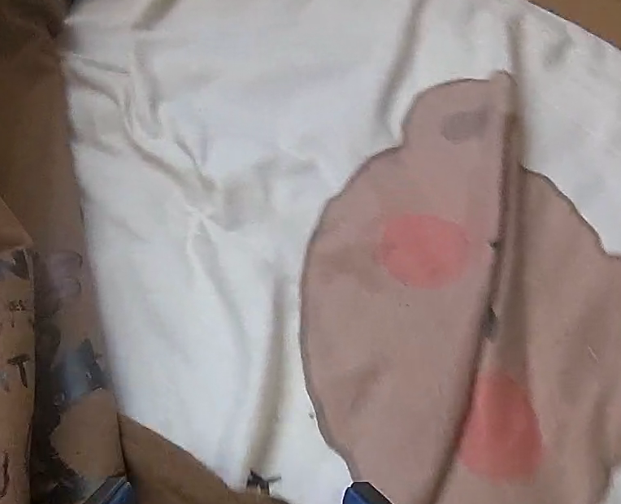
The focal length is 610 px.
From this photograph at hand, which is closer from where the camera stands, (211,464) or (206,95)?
(211,464)

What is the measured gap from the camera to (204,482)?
19.9cm

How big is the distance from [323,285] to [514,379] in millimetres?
86

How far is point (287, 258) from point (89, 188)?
118mm

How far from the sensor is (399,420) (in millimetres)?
215

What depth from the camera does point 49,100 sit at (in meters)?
0.318

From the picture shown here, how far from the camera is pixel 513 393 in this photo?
21.6 cm

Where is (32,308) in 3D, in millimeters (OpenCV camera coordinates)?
(-110, 20, 221)

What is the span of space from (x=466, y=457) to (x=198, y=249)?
0.146 metres

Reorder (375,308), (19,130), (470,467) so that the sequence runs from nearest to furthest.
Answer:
(470,467) < (375,308) < (19,130)

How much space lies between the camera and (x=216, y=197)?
0.284m

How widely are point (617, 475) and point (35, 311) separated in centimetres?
24.2

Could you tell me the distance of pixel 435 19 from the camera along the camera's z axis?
0.339 meters

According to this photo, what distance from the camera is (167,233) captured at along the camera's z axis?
277mm

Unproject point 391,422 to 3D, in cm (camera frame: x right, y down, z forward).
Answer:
(3.0, 6.2, 21.5)

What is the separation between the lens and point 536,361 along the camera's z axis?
222 millimetres

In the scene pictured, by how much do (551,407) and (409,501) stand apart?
6.6 cm

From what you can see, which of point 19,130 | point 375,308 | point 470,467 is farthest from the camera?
point 19,130

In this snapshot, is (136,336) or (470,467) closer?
(470,467)

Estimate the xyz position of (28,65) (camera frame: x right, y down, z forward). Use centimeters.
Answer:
(-16.1, -11.6, 31.8)

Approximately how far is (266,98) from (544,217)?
15.3cm

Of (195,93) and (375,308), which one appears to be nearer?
(375,308)

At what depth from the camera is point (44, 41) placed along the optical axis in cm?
33.5
